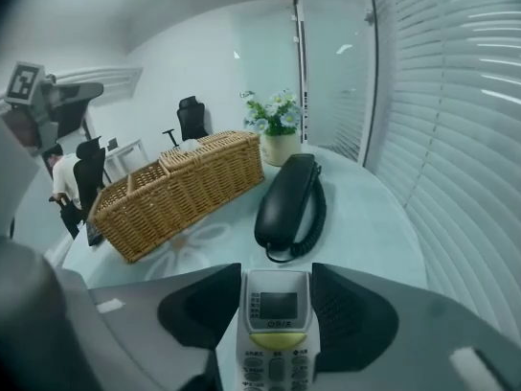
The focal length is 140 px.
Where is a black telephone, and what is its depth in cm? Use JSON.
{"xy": [284, 201], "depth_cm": 18.0}
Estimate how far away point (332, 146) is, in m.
0.673
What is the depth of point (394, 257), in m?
0.148
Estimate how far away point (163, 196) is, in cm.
17.2
